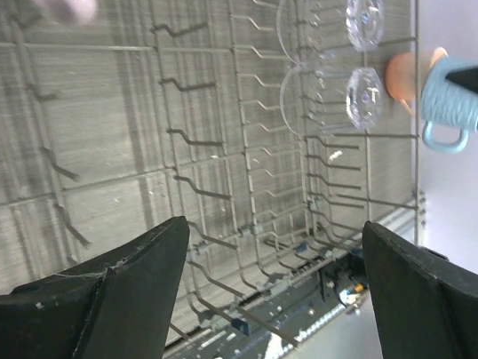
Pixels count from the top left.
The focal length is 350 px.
claw tip to the blue mug at (450, 105) distance: 43.7 cm
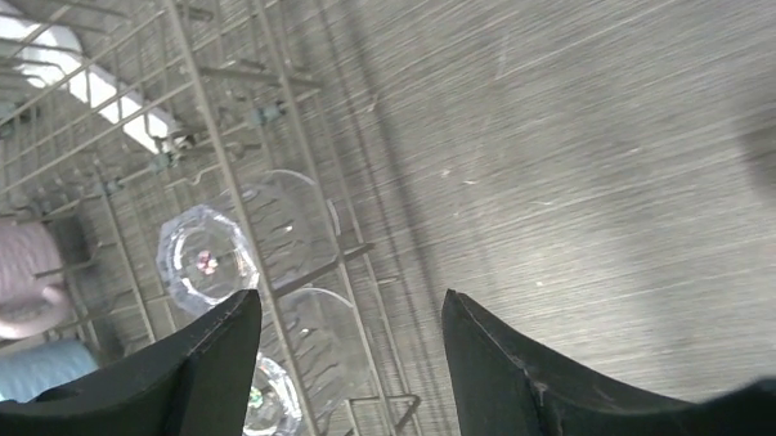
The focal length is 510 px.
claw tip to the mug at (1, 256) distance: 42.0 cm
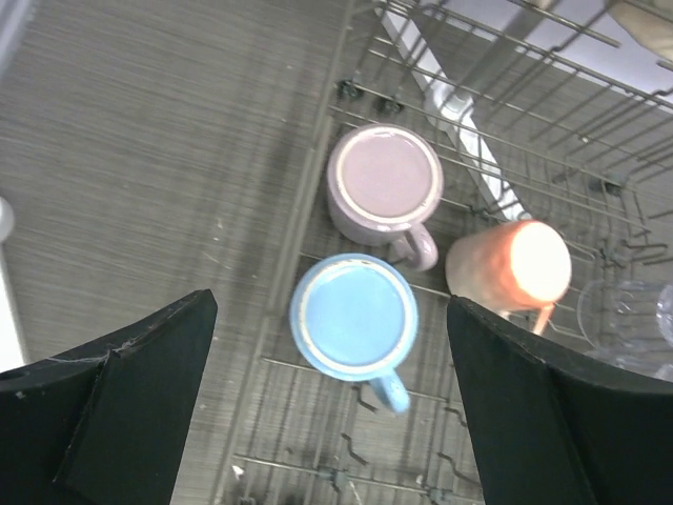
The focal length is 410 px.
claw tip to the blue mug at (353, 309) distance: 18.6 cm
